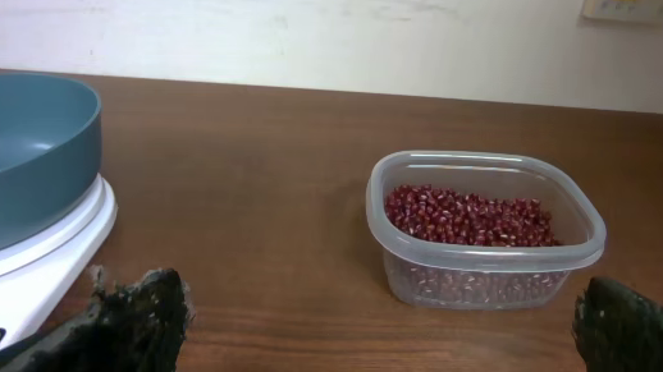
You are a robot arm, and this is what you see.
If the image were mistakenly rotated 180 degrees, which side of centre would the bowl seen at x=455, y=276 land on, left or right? left
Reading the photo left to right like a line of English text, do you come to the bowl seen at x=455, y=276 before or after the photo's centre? after
